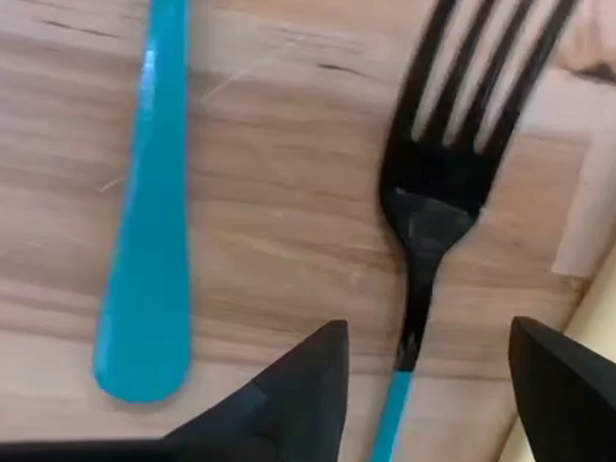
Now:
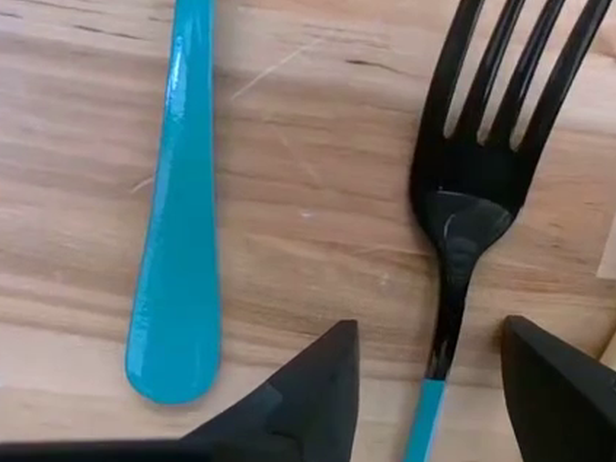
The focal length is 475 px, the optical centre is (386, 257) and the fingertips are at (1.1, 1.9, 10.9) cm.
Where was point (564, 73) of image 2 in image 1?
[523, 83]
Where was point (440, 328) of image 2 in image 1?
[408, 323]
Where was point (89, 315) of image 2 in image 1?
[54, 315]
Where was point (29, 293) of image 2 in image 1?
out of view
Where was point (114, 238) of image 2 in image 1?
[82, 237]
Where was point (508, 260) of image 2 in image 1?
[471, 257]
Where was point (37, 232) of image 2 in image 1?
[2, 231]
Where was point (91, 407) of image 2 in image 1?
[57, 408]
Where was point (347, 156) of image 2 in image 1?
[318, 158]
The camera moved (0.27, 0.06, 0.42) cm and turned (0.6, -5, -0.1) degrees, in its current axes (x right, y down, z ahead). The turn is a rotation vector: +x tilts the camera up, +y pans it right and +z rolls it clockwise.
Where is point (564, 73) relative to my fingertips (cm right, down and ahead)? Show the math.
Match in image 1: (523, 83)
Lens distortion: small
Without the rotation = (523, 83) rotated by (-0.6, 5, 0.1) degrees = (569, 84)
Disparity in y = 84 - 73 = 11 px
Pixels from centre = 84 - 257 = -173 px
Depth = (focal length * move down - pixels from centre * move ahead) / disparity = (475 * 0.06 - (-173) * 0.42) / 11 = (28.5 - (-72.66)) / 11 = 101.16 / 11 = 9.2 cm
Right of the camera = (x - centre x) * depth / focal length = (564 - 386) * 9.2 / 475 = 3.4 cm
Down from the camera = (y - centre y) * depth / focal length = (73 - 257) * 9.2 / 475 = -3.6 cm
From the fingertips = (right, down, depth) - fingertips = (3.4, -3.6, 9.2) - (1.1, 1.9, 10.9) = (2.3, -5.5, -1.7) cm
Between the fingers? no
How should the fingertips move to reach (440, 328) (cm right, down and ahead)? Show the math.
Match in image 1: (408, 323)
Lens distortion: small
Without the rotation = (408, 323) rotated by (-0.6, 5, 0.1) degrees = (450, 329)
Disparity in x = 450 - 440 = 10 px
Pixels from centre = 450 - 386 = 64 px
Depth = (focal length * move right - pixels from centre * move ahead) / disparity = (475 * 0.27 - 64 * 0.42) / 10 = (128.25 - 26.88) / 10 = 101.37 / 10 = 10.1 cm
Right of the camera = (x - centre x) * depth / focal length = (440 - 386) * 10.1 / 475 = 1.1 cm
Down from the camera = (y - centre y) * depth / focal length = (328 - 257) * 10.1 / 475 = 1.5 cm
From the fingertips = (right, down, depth) - fingertips = (1.1, 1.5, 10.1) - (1.1, 1.9, 10.9) = (0.0, -0.4, -0.8) cm
Between the fingers? yes
